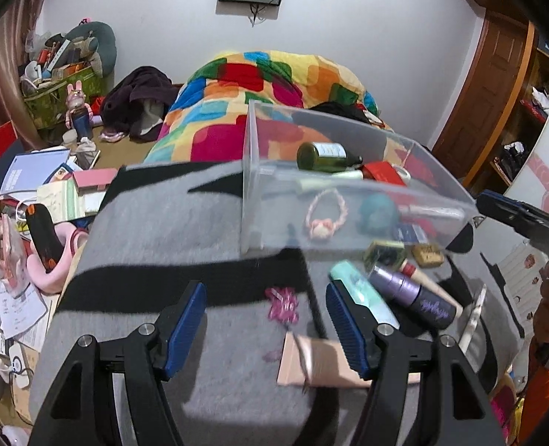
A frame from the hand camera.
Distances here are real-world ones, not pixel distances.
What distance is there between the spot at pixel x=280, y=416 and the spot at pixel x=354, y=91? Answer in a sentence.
It's about 1029 mm.
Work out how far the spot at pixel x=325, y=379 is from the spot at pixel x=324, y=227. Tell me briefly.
Close to 110 mm.
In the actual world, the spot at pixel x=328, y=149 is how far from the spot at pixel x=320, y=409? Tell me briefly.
Somewhere around 250 mm.
